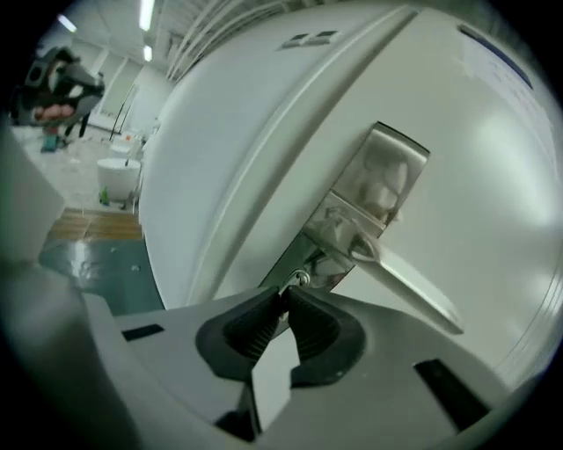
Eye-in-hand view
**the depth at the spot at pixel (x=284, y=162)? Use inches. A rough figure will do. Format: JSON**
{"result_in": 7}

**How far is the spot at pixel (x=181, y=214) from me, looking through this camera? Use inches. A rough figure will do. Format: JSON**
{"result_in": 15}

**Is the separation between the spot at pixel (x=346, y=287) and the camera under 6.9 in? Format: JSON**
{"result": true}

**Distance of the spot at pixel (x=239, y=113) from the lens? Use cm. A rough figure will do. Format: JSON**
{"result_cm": 28}

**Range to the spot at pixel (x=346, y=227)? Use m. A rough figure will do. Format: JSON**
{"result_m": 0.12}

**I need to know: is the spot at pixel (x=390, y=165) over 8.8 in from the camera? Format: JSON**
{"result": false}

